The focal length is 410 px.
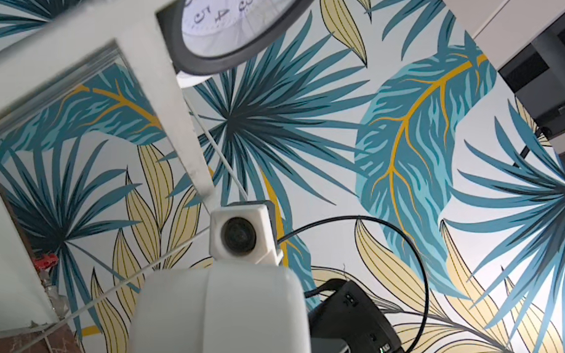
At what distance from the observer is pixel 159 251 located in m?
0.779

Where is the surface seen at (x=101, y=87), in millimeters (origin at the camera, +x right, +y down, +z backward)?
(-385, -175, -845)

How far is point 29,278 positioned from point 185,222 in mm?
475

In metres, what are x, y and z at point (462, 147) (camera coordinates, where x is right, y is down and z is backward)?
(0.329, -0.045, -0.867)

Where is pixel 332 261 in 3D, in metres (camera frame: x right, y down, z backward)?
(0.088, 0.154, -0.803)

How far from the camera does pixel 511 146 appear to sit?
876 millimetres

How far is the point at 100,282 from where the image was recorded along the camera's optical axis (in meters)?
0.756

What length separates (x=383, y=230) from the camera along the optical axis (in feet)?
2.692

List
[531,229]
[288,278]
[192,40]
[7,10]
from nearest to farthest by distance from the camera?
1. [288,278]
2. [192,40]
3. [7,10]
4. [531,229]

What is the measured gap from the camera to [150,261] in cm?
77.3

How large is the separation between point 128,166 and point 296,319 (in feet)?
2.607

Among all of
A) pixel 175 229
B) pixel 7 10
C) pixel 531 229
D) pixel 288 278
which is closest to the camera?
pixel 288 278

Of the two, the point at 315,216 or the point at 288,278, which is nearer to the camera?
the point at 288,278

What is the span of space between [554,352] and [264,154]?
0.622 m

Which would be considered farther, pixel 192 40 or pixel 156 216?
pixel 156 216

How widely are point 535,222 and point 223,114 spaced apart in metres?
0.614

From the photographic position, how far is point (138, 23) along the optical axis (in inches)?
3.82

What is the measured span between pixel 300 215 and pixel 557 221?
0.467 meters

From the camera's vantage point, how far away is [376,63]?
35.27 inches

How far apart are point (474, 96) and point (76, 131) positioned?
0.795 metres

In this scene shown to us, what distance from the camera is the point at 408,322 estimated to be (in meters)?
0.790

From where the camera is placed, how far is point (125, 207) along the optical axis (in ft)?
2.599

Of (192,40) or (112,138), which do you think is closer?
(192,40)
